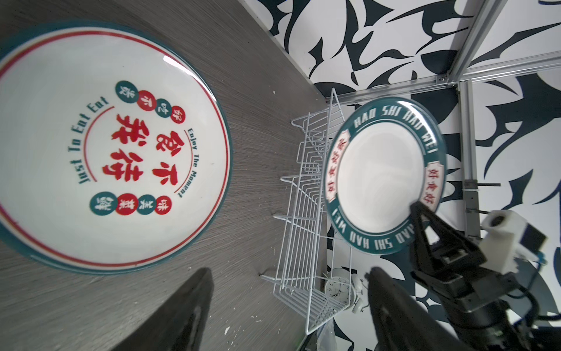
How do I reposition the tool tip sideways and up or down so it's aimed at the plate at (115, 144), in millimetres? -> 151 mm to the left, then 27 mm up
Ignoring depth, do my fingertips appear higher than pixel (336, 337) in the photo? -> yes
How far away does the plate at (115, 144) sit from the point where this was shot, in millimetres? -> approx. 173 mm
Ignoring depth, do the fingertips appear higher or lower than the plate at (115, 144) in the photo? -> lower
